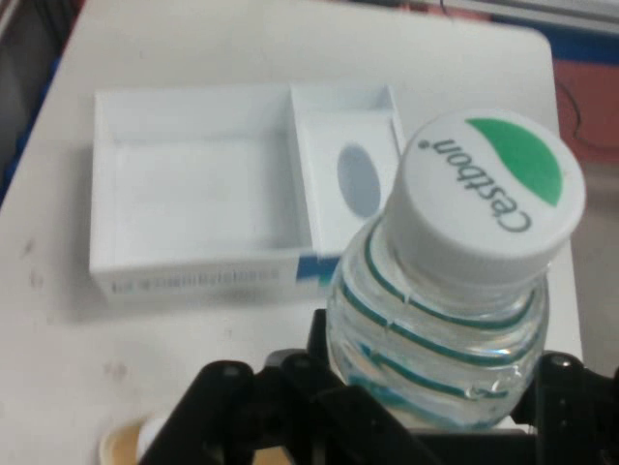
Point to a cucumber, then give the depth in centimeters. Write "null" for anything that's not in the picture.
null
